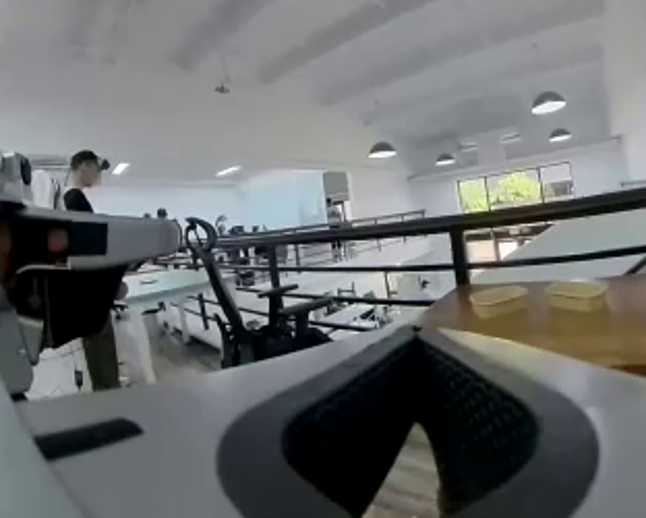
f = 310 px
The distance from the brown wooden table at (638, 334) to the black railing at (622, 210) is 2.1 ft.
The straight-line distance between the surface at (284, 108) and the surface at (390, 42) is 8.6 ft.
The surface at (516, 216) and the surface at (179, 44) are 16.4 ft apart.
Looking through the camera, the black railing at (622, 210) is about 2.6 ft away.
